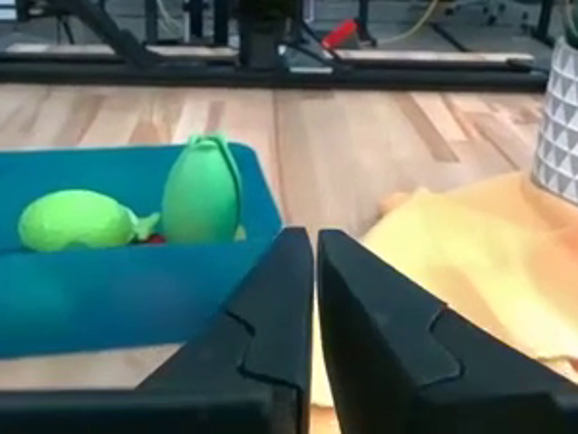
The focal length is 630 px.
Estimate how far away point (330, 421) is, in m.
0.293
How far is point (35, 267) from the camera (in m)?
0.302
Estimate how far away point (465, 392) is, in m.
0.057
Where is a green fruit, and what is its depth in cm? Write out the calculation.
Pixel: (72, 218)
Endpoints: (19, 223), (133, 215)
Apparent span = sqrt((133 - 19)^2 + (223 - 215)^2) = 114 px
Real span: about 6.5 cm
Depth = focal length * real span / apparent span = 630 * 6.5 / 114 = 35.9 cm
